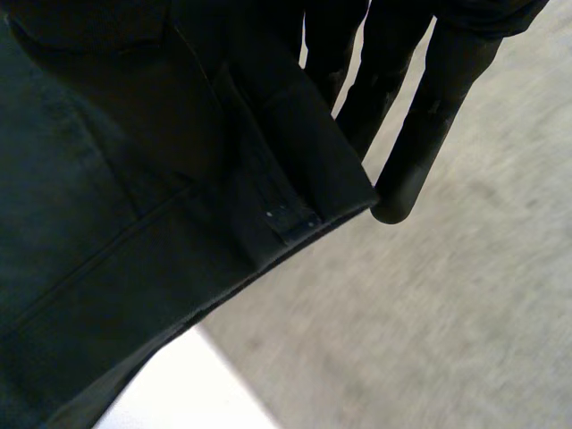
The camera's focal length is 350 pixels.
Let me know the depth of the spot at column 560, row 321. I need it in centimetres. 53.3
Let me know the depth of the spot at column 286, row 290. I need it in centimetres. 68.5
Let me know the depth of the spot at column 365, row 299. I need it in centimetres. 63.5
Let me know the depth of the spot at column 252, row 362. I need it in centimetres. 70.2
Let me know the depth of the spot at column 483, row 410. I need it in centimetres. 56.0
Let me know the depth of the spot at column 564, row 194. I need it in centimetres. 53.5
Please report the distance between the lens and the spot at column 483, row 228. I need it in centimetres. 57.4
